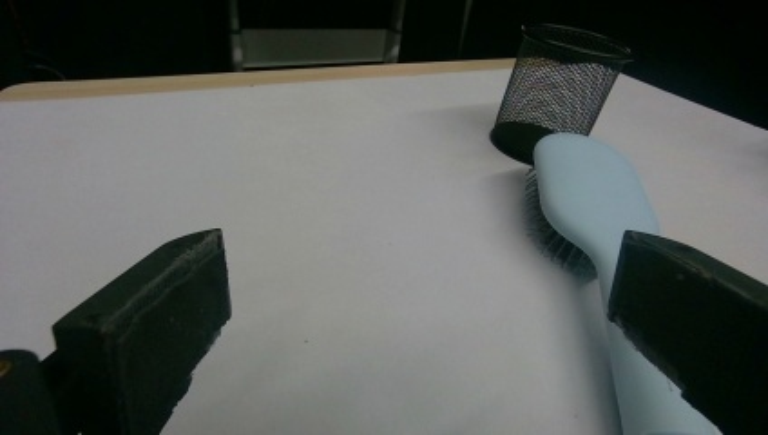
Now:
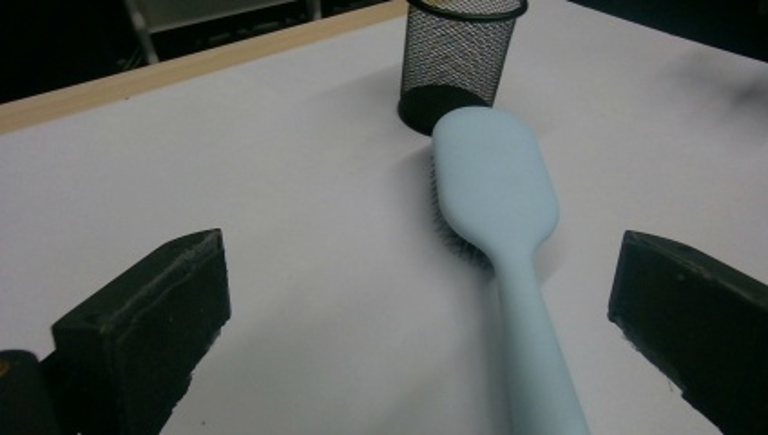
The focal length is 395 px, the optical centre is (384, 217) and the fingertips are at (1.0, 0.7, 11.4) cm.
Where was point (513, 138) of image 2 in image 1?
[613, 164]
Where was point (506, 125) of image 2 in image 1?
[605, 153]
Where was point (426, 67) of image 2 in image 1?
[523, 107]
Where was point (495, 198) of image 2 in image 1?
[598, 206]
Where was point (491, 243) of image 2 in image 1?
[594, 243]
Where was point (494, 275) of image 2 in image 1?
[594, 275]
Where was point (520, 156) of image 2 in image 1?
[621, 179]
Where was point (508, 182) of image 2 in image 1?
[610, 195]
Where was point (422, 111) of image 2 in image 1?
[516, 139]
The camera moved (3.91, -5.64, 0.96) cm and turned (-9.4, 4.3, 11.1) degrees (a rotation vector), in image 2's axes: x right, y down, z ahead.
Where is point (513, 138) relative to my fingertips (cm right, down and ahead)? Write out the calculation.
Match in image 1: (613, 164)
Lens distortion: small
Corrected for the turn = (613, 164) rotated by (9.4, -4.3, -11.1) degrees = (564, 58)
Parallax in y = 58 − 138 = -80 px
Pixels from centre = 58 − 217 = -159 px
Depth = (focal length × move down − pixels from centre × move ahead) ÷ parallax = (395 × (-5.64) − (-159) × 0.96) ÷ (-80) = (-2227.8 − (-152.64)) ÷ (-80) = -2075.16 ÷ (-80) = 25.9 cm
Right of the camera = (x − centre x) × depth ÷ focal length = (513 − 384) × 25.9 ÷ 395 = 8.5 cm
Down from the camera = (y − centre y) × depth ÷ focal length = (138 − 217) × 25.9 ÷ 395 = -5.2 cm
Offset = (right, down, depth) − fingertips = (8.5, -5.2, 25.9) − (1.0, 0.7, 11.4) = (7.5, -5.9, 14.5) cm
Would the fingertips close on that exact spot? no
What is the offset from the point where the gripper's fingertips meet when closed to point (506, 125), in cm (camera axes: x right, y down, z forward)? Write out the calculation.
Match in image 1: (605, 153)
Lens distortion: small
Corrected for the turn = (605, 153) rotated by (9.4, -4.3, -11.1) degrees = (555, 48)
Parallax in y = 48 − 125 = -77 px
Pixels from centre = 48 − 217 = -169 px
Depth = (focal length × move down − pixels from centre × move ahead) ÷ parallax = (395 × (-5.64) − (-169) × 0.96) ÷ (-77) = (-2227.8 − (-162.24)) ÷ (-77) = -2065.56 ÷ (-77) = 26.8 cm
Right of the camera = (x − centre x) × depth ÷ focal length = (506 − 384) × 26.8 ÷ 395 = 8.3 cm
Down from the camera = (y − centre y) × depth ÷ focal length = (125 − 217) × 26.8 ÷ 395 = -6.2 cm
Offset = (right, down, depth) − fingertips = (8.3, -6.2, 26.8) − (1.0, 0.7, 11.4) = (7.3, -6.9, 15.4) cm
Would the fingertips close on that exact spot? no
